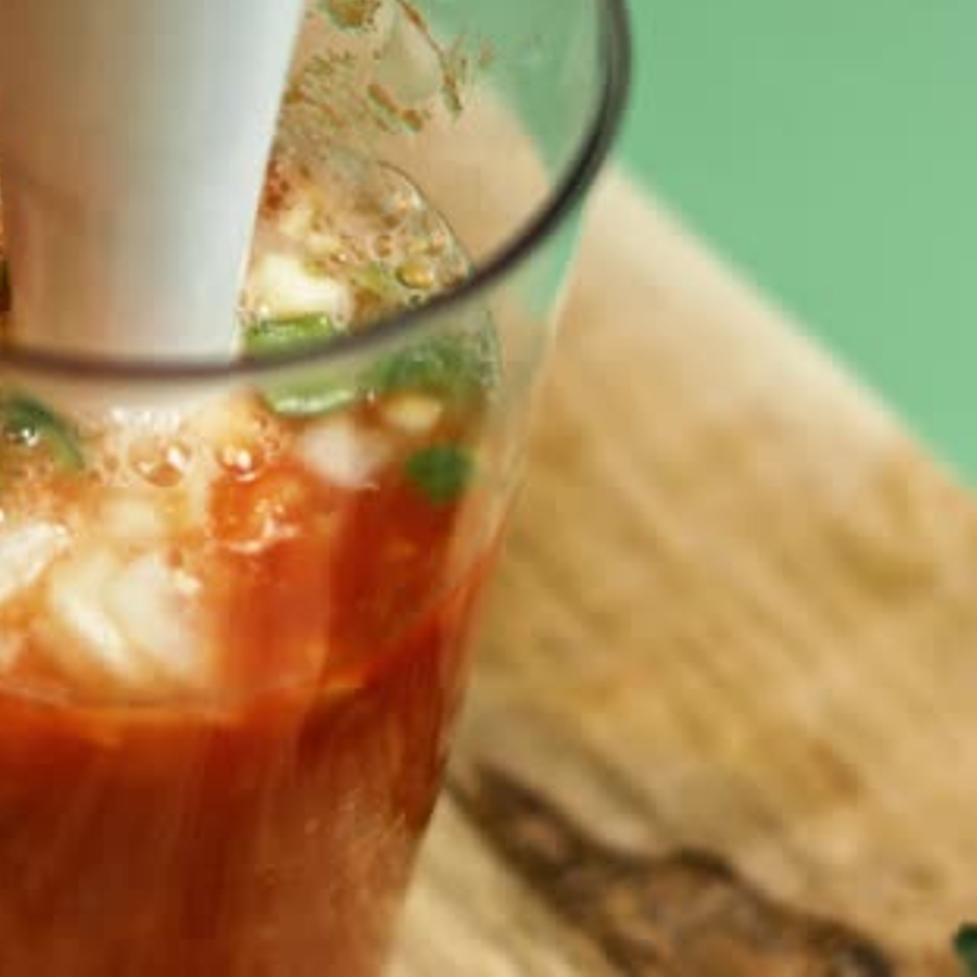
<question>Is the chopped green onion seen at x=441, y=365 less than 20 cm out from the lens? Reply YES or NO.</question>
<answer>NO</answer>
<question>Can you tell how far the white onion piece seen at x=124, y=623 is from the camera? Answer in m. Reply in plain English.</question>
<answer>The camera sees the white onion piece seen at x=124, y=623 at a depth of 0.378 m.</answer>
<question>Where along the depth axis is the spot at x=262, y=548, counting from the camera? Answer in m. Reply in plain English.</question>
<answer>The spot at x=262, y=548 appears at a camera distance of 0.379 m.</answer>
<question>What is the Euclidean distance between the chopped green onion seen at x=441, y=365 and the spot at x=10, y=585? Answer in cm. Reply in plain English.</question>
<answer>The estimated distance from the spot at x=10, y=585 to the chopped green onion seen at x=441, y=365 is 5.1 cm.</answer>
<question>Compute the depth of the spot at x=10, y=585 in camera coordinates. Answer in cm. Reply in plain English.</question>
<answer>The camera sees the spot at x=10, y=585 at a depth of 38.2 cm.</answer>
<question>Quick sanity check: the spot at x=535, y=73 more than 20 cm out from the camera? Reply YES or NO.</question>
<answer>YES</answer>
